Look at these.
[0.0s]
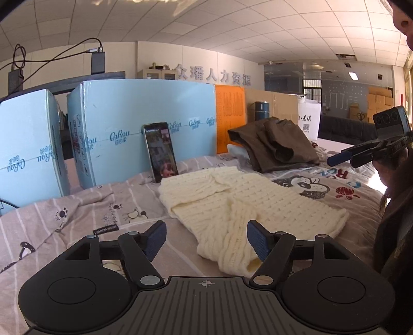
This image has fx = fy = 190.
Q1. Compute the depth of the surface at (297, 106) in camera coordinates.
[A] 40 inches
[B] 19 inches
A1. A

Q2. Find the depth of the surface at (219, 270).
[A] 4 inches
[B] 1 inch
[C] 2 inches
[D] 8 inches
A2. D

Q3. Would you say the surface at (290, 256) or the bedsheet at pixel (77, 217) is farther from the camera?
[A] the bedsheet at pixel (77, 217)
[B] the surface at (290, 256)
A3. A

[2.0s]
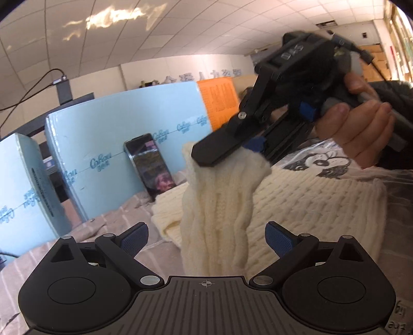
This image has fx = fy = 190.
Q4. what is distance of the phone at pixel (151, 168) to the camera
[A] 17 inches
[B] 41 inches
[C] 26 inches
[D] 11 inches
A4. A

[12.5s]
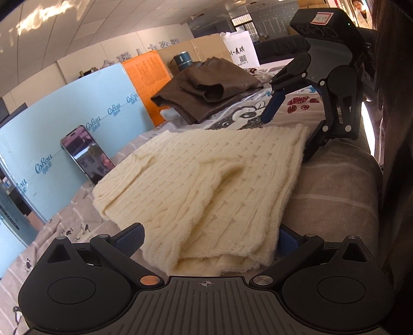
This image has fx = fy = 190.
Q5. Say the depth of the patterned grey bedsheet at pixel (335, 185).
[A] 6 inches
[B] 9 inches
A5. A

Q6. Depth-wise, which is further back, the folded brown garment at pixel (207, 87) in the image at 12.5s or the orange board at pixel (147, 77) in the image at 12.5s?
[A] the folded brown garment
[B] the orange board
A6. B

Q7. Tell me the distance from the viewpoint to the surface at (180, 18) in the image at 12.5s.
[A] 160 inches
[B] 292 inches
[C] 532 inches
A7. A

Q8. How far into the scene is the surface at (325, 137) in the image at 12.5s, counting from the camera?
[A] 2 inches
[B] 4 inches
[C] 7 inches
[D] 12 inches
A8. C

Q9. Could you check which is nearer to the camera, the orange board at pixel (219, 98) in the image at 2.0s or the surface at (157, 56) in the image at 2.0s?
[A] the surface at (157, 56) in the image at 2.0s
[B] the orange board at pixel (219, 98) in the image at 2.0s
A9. B

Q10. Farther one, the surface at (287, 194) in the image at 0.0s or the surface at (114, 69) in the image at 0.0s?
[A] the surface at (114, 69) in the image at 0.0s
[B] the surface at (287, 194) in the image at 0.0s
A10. A

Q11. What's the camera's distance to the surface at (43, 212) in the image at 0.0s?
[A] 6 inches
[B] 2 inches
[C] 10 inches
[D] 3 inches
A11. C

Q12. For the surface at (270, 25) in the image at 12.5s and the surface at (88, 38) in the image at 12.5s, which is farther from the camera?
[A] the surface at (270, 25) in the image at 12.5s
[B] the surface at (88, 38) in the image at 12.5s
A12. A

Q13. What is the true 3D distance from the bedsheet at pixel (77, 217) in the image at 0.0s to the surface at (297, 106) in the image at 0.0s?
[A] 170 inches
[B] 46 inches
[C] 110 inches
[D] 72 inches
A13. B

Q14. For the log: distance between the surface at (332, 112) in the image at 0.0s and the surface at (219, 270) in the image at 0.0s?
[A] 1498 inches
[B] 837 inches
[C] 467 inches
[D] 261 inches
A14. D

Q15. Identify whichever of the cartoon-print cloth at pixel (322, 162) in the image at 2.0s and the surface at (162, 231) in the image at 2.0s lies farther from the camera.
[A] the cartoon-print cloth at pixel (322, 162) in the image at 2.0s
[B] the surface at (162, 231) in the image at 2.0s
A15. A

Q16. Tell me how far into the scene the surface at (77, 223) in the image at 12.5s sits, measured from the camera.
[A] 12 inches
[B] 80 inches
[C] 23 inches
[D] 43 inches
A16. A

